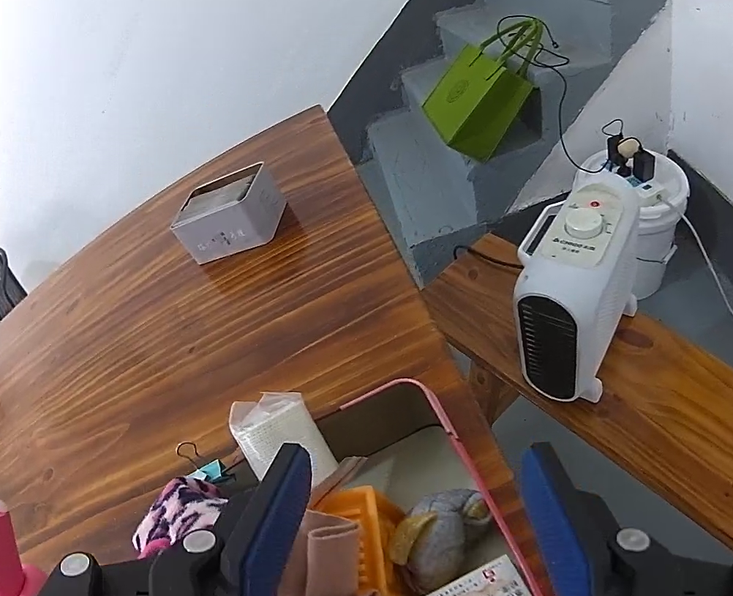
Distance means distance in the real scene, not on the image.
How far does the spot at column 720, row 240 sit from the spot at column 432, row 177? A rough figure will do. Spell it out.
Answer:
ninety-two centimetres
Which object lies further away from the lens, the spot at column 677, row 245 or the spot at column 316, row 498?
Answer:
the spot at column 677, row 245
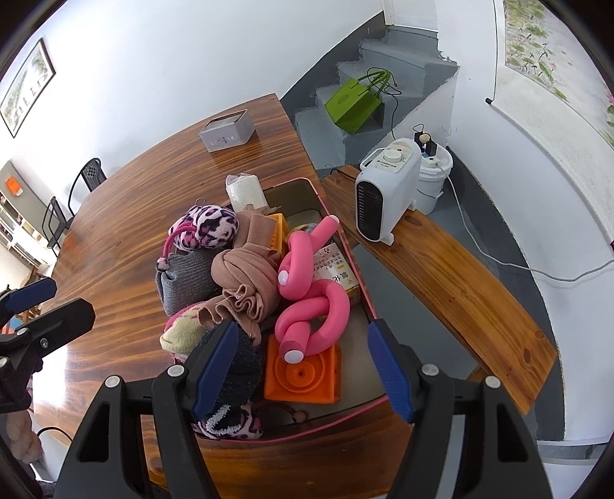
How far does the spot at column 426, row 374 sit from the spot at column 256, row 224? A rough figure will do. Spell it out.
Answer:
seventeen centimetres
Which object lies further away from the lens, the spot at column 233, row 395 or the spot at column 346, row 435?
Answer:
the spot at column 346, row 435
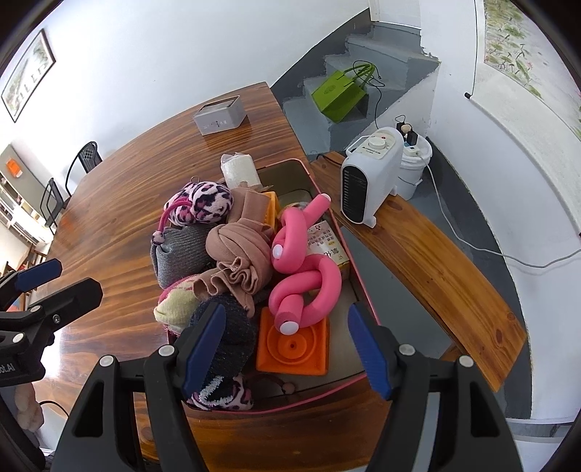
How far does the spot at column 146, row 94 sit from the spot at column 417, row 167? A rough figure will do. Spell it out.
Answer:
two hundred eighteen centimetres
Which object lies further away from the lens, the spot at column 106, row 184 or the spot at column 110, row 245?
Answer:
the spot at column 106, row 184
